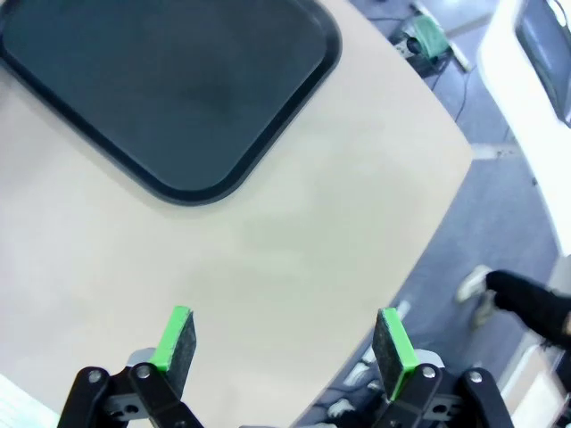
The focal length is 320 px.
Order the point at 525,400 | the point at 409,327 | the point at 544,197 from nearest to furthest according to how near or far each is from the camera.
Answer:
the point at 544,197 → the point at 525,400 → the point at 409,327

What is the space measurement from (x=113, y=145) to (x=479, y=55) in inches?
22.93

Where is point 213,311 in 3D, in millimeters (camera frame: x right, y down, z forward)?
(-74, 93, 316)

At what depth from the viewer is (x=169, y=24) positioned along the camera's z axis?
26.3 centimetres

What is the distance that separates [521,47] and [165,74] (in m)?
0.70

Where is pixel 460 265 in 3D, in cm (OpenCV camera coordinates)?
(102.5, 26.0, 169.2)

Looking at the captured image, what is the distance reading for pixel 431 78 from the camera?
1465 mm

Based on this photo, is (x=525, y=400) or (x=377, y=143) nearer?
(x=377, y=143)

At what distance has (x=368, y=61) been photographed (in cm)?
34.5

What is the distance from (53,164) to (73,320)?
0.508ft

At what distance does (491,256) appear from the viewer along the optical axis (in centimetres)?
180.0

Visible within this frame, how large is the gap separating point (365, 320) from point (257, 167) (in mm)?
233

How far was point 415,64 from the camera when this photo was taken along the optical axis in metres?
1.37

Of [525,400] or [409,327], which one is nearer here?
[525,400]

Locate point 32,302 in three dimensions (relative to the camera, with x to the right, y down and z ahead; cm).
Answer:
(-25.7, 8.3, 24.6)

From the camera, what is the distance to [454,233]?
1.63m

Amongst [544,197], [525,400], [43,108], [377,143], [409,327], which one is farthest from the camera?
[409,327]

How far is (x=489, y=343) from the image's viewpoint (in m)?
1.94

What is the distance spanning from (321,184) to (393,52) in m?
0.20

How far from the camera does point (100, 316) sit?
27.4 cm

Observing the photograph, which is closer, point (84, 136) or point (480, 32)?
point (84, 136)

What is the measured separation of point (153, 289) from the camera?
0.958 feet

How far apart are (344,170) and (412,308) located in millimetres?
1477
